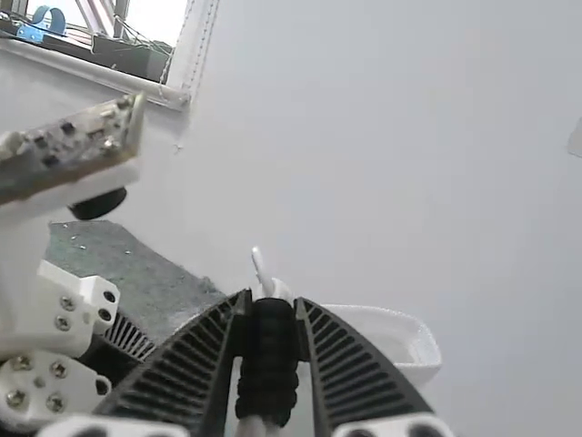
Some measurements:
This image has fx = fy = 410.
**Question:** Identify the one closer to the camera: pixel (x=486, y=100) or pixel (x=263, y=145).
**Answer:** pixel (x=486, y=100)

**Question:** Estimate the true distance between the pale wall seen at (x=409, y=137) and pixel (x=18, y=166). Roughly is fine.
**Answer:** ~44 centimeters

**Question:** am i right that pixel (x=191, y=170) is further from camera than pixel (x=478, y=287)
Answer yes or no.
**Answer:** yes

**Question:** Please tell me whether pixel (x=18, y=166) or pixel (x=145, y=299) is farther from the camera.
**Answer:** pixel (x=145, y=299)

